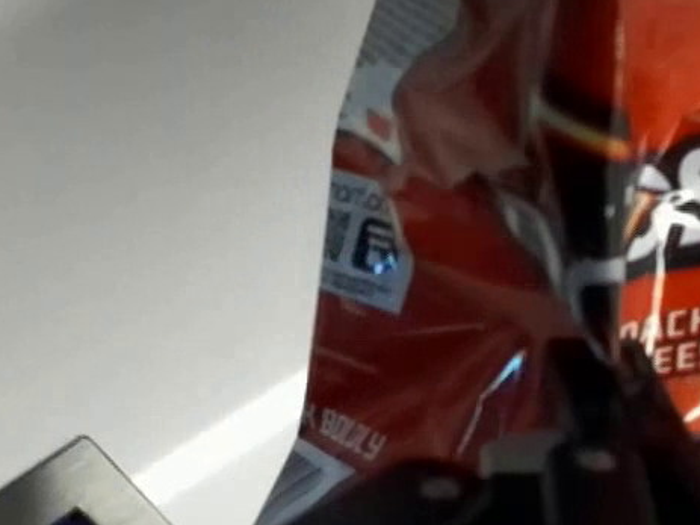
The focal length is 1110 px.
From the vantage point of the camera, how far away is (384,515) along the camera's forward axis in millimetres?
114

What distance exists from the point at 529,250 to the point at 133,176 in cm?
17.0

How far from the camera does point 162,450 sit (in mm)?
330

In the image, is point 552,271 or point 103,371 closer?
point 552,271

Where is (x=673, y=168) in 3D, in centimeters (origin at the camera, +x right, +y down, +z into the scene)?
(4.4, -1.3, 14.8)

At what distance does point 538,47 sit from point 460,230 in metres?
0.029

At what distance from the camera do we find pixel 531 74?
14.6 cm

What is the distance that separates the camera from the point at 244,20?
287 millimetres

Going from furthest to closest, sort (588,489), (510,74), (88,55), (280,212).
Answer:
(280,212), (88,55), (510,74), (588,489)

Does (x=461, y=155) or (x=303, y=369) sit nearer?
(x=461, y=155)

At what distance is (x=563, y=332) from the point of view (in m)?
0.151

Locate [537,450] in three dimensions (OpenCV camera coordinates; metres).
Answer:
(0.023, 0.023, 0.133)

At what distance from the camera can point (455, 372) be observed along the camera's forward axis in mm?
162

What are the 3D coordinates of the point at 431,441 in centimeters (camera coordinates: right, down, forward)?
(1.2, 2.7, 16.5)

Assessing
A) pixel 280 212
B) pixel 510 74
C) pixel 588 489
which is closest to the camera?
pixel 588 489

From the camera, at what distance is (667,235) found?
0.495ft

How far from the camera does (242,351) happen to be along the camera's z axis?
32.1cm

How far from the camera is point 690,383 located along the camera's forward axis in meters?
0.158

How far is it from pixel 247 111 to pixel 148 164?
0.030 metres

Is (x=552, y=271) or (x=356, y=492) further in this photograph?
(x=552, y=271)

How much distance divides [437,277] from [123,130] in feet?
0.506
